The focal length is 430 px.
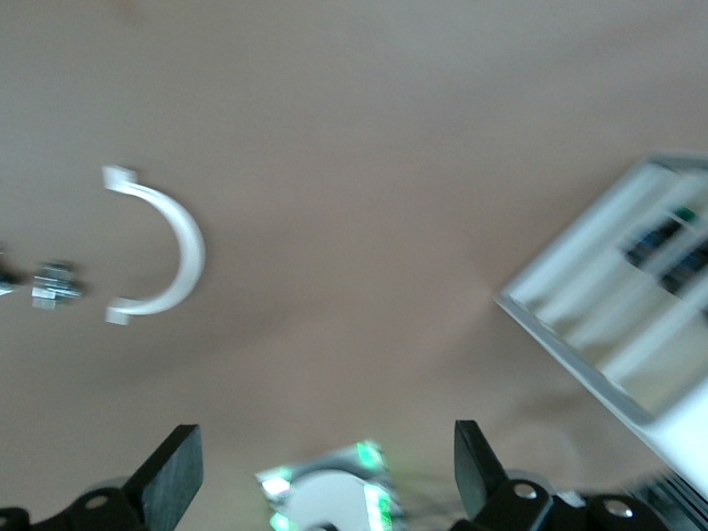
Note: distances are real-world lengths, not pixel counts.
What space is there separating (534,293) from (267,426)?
17.00 inches

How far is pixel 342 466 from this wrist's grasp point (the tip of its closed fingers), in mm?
577

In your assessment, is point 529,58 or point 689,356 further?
point 529,58

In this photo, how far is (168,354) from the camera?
583mm

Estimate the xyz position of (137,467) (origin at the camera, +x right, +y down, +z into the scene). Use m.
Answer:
(-0.332, 0.298, 0.642)

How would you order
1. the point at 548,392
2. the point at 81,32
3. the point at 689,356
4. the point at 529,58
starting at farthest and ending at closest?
1. the point at 548,392
2. the point at 529,58
3. the point at 81,32
4. the point at 689,356

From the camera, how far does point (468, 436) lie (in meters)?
0.13

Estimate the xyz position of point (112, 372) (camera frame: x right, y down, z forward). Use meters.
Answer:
(-0.336, 0.140, 0.583)

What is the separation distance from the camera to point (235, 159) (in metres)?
0.51

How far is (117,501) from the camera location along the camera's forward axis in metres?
0.10

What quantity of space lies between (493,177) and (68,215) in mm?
524

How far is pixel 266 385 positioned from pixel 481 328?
32.3 centimetres

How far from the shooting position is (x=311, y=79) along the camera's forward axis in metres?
0.48

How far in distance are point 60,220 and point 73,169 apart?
6.5cm

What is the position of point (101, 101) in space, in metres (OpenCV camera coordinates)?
(-0.283, -0.187, 0.469)

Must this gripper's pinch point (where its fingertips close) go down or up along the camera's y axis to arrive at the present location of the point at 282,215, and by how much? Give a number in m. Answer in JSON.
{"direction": "up", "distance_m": 0.131}

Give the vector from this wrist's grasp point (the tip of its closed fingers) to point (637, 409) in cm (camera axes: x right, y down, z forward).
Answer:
(24.2, 5.3, 18.7)

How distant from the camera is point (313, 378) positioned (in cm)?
62.2

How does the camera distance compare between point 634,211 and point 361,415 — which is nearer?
point 634,211

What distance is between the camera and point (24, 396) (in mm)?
582

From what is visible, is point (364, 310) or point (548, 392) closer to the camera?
point (364, 310)

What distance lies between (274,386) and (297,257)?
200 millimetres

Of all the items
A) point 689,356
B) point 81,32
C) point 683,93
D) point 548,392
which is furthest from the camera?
point 548,392

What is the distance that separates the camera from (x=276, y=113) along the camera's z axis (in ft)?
1.62

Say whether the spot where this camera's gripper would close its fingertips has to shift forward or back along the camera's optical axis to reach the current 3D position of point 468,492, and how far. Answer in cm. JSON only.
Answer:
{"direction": "back", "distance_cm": 3.4}

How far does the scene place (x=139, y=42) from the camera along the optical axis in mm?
454

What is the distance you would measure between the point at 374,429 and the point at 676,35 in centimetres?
65.6
